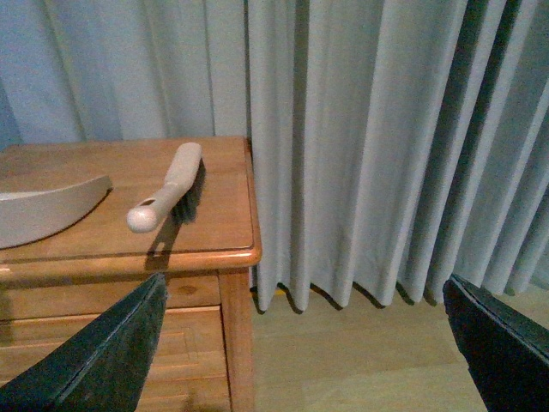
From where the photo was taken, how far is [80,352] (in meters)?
0.07

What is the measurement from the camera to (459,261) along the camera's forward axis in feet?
3.54

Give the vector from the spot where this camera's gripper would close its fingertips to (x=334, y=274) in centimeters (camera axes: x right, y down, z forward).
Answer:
(17.3, 17.0, 92.5)

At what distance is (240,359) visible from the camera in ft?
1.65

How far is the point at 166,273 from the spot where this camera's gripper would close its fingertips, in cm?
33.4

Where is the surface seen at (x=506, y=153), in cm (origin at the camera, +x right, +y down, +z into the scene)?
(56.2, -13.8, 82.0)

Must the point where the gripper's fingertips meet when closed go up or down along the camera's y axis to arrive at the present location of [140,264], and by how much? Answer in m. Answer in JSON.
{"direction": "down", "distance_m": 0.039}

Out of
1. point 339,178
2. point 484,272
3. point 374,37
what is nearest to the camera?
point 374,37

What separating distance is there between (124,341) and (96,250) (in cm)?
36.3

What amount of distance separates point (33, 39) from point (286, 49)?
468 mm

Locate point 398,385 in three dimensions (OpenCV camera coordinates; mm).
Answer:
(314, 446, 860)

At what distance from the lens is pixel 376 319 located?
3.449 feet

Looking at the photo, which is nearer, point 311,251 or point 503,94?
point 503,94

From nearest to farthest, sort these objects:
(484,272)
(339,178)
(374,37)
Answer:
(374,37)
(339,178)
(484,272)

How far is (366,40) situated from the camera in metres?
0.67

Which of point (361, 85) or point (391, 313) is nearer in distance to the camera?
point (361, 85)

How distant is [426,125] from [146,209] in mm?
665

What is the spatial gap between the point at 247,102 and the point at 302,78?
0.410ft

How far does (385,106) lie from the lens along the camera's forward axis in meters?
0.73

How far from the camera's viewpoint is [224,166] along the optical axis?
60.6cm

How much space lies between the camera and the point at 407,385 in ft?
2.83

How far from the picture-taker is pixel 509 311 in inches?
3.18

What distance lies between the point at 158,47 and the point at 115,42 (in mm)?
76

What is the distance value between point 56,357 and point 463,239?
1.15 m

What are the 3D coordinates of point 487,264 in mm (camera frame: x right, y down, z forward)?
(685, 176, 1089)

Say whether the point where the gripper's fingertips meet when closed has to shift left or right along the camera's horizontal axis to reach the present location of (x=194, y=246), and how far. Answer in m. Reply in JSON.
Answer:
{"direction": "left", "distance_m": 0.101}
